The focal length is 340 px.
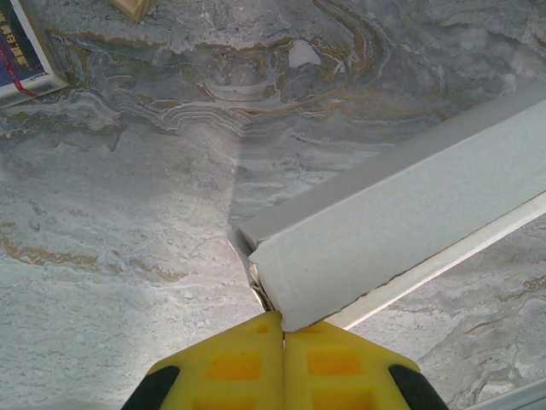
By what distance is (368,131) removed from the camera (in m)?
0.235

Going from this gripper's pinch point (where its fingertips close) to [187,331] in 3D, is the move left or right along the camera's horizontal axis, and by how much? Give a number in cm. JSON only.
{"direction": "left", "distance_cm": 6.1}

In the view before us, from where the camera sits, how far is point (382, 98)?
0.235 m

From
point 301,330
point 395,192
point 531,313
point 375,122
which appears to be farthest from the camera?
point 531,313

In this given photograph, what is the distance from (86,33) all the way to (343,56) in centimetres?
16.0

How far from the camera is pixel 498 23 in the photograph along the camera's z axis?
249 mm

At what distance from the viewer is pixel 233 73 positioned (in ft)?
0.697

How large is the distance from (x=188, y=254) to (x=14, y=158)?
0.114 metres

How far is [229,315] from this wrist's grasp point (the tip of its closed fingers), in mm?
141

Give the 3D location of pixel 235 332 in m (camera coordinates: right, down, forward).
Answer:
(-0.010, 0.029, 0.077)

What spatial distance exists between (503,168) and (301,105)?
0.472 feet

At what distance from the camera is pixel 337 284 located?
0.086 meters

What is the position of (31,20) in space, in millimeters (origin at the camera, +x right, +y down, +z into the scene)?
(-130, -97, 175)

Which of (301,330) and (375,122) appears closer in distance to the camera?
(301,330)

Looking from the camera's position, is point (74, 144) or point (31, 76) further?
point (74, 144)

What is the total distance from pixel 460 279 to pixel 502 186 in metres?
0.191

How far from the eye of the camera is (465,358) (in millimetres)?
268

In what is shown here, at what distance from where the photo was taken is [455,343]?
0.868ft

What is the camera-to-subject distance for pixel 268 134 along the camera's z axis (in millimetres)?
220

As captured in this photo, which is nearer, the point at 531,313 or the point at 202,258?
the point at 202,258

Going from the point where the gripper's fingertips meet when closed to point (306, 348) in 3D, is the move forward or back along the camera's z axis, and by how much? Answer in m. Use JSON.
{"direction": "back", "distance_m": 0.023}

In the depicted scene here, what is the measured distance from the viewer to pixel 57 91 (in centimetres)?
19.3

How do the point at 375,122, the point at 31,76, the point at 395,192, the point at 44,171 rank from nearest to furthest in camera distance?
1. the point at 395,192
2. the point at 31,76
3. the point at 44,171
4. the point at 375,122

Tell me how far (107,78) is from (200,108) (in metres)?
0.056

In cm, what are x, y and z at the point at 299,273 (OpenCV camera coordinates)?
(0.6, 1.8, 8.8)

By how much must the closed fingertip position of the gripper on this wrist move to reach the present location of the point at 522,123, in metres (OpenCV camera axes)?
(0.082, -0.063, 0.019)

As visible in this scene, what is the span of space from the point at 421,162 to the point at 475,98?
191 mm
